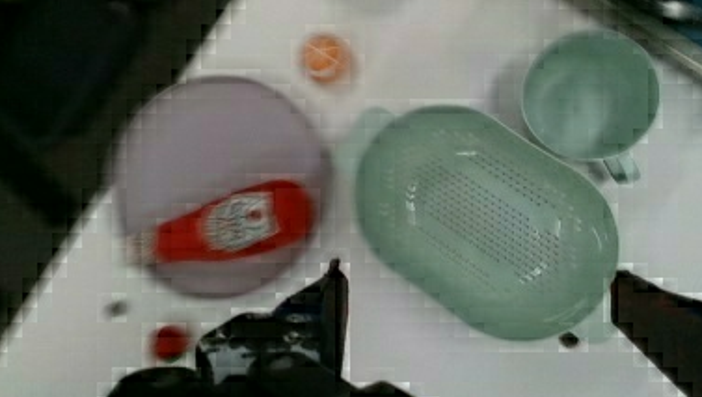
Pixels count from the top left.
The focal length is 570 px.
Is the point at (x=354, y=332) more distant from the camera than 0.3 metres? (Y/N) Y
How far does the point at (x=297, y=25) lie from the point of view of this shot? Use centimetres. Around 60.5 centimetres.
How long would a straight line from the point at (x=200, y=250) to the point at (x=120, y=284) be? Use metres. The distance is about 0.101 metres.
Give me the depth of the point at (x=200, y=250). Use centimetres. It's about 57.2 centimetres away.
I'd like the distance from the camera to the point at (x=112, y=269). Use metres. Close to 0.600 metres.
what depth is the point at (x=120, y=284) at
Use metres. Around 0.602 metres.
